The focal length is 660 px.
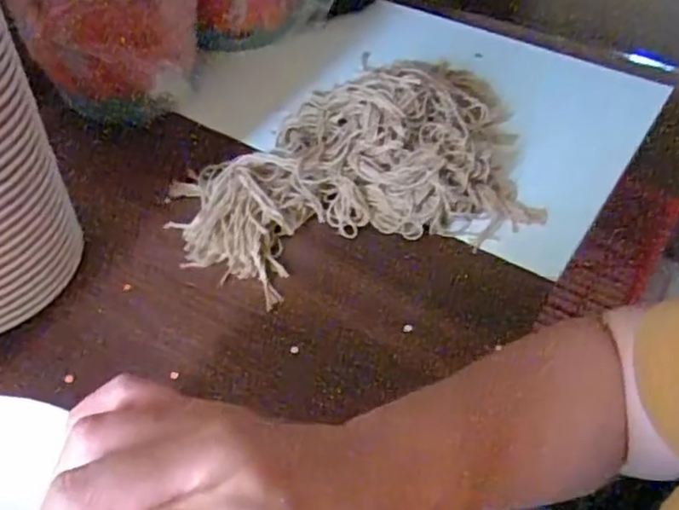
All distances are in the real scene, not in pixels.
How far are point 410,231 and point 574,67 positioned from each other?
1.494 feet

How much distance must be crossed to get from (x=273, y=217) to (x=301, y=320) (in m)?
0.09

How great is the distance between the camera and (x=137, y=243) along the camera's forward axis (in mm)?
524

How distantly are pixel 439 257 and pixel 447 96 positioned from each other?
0.572ft

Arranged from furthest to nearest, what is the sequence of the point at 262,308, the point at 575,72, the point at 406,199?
the point at 575,72 → the point at 406,199 → the point at 262,308

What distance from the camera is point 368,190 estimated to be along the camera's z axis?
547 mm

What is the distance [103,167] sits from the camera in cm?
55.4

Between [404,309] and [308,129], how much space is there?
0.20 m

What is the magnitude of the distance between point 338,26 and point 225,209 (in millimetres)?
424

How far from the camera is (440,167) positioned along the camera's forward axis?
1.775 feet

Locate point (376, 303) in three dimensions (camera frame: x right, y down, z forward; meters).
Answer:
(0.028, 0.037, 0.501)

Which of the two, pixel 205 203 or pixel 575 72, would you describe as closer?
pixel 205 203

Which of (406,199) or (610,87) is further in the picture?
(610,87)

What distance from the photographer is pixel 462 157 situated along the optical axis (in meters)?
0.56

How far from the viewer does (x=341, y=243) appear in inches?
21.31

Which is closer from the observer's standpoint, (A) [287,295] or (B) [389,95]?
(A) [287,295]

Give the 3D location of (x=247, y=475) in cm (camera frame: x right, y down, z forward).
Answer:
(-2.5, 6.1, 18.2)

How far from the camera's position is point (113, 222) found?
52.8 cm

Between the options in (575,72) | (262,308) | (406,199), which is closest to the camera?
(262,308)

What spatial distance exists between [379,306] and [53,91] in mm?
338

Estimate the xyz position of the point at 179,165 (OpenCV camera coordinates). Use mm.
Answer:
(-143, -80, 588)

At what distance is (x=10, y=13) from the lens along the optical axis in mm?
547

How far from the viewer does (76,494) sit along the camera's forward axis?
0.589 ft
